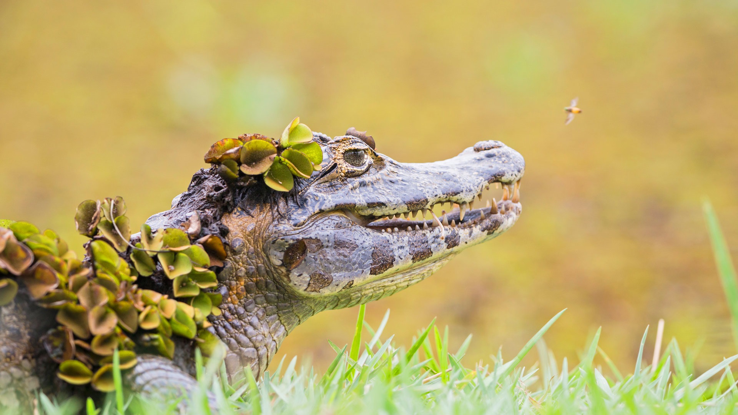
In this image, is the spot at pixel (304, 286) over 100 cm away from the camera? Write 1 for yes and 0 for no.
0

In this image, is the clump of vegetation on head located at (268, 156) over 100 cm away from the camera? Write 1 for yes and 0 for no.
0

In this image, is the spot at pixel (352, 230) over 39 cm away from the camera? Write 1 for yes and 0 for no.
1

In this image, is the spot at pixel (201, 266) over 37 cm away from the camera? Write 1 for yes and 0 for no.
1

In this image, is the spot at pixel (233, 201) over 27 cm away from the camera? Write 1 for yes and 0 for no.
1

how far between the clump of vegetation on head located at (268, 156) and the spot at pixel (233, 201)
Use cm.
It comes to 4.7 cm.

